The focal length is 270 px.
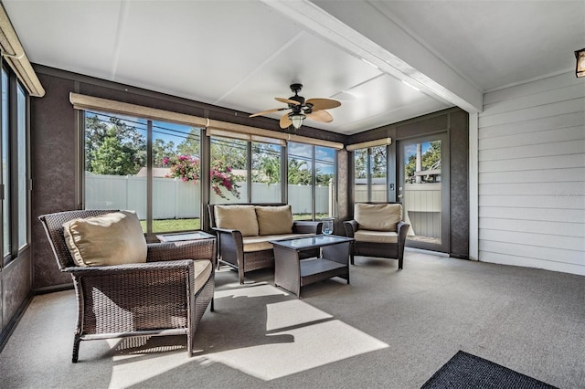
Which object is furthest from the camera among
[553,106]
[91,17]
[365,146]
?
[365,146]

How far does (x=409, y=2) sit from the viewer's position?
2.24 meters

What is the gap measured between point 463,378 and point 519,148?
368cm

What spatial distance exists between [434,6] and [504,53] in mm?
1407

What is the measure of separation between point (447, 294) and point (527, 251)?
6.58 feet

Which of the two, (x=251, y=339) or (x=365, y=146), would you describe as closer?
(x=251, y=339)

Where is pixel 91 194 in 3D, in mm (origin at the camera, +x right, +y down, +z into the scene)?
(-2464, 6, 3273)

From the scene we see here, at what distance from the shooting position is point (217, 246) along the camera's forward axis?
388 cm

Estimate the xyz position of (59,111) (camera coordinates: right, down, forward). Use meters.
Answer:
(-2.64, -0.94, 3.03)

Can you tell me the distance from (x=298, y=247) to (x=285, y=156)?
272 cm

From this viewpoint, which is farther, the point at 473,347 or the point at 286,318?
the point at 286,318

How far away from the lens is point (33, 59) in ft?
9.30

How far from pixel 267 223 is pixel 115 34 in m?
2.81

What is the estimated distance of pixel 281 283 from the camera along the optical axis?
9.68ft

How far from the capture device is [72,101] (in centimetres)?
305

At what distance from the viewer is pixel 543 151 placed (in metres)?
3.61

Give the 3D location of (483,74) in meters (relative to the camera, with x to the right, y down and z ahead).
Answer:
(2.55, -1.60, 3.55)

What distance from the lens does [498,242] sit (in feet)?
13.2

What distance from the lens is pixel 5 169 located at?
7.57ft

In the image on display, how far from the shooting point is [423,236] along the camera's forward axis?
502 cm

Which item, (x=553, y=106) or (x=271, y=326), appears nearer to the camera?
(x=271, y=326)

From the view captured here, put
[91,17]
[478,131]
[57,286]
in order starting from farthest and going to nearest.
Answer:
[478,131] → [57,286] → [91,17]

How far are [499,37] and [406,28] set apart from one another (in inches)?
40.3
